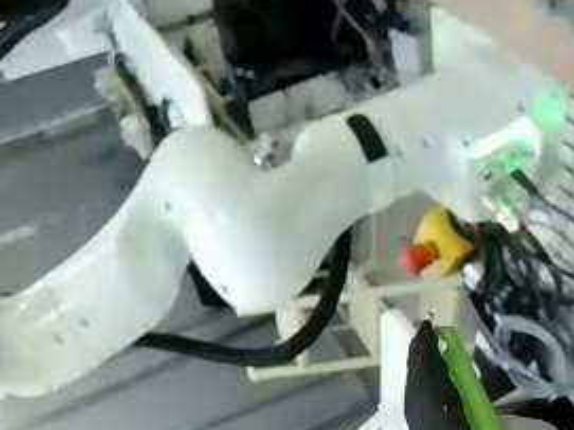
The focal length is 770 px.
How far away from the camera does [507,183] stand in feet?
2.737

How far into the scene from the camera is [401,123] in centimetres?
79.1

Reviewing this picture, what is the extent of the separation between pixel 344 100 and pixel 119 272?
2.601 m

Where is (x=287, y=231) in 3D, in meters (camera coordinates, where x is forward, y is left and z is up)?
(0.734, -0.001, -0.016)

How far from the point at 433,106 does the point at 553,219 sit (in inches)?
7.28

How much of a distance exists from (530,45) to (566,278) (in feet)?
1.241

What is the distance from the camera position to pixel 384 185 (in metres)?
0.794

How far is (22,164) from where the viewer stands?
15.862 feet

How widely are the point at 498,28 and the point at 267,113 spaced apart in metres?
2.750

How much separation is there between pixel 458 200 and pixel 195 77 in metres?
1.304

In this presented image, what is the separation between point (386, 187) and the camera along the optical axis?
79.9 cm

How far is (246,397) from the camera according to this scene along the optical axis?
13.175ft

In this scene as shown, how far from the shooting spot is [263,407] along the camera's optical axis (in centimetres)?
396.8

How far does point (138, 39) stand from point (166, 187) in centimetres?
175.5

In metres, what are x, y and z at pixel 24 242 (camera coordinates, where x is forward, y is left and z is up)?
(4.392, 1.534, -0.175)

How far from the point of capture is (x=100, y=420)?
12.783 ft

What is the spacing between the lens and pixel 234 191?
731 millimetres

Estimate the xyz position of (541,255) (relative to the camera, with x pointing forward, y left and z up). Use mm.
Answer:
(837, -284, -47)
